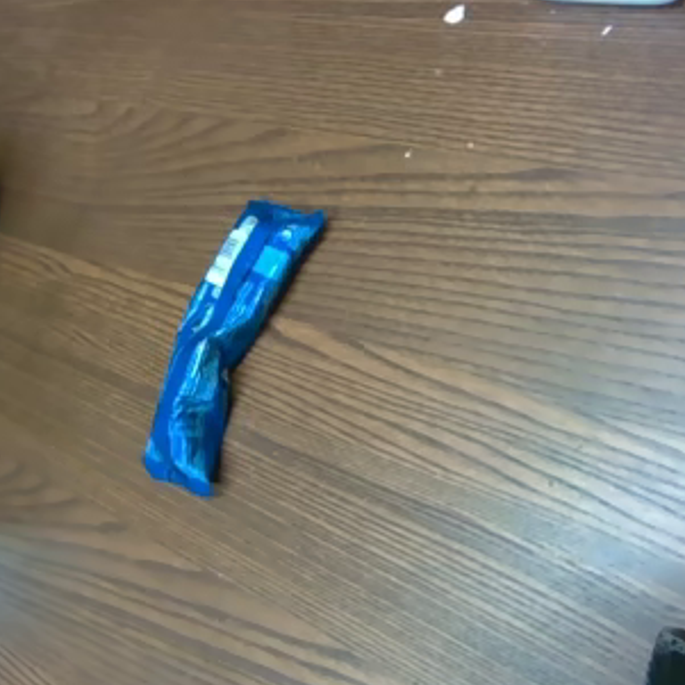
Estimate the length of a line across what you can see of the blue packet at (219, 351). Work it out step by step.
Real size: about 18.4 cm
Edge pixels: (166, 479), (280, 207)
Size in pixels = sqrt((280 - 166)^2 + (479 - 207)^2) = 295 px
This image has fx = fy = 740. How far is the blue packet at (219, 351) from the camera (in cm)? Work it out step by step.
Depth = focal length * real size / size in pixels = 740 * 18.4 / 295 = 46.2 cm
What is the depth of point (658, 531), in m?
0.341
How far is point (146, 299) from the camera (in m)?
0.523
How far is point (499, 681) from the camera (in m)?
0.364
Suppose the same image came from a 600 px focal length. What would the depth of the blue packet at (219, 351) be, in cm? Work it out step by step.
Depth = focal length * real size / size in pixels = 600 * 18.4 / 295 = 37.4 cm
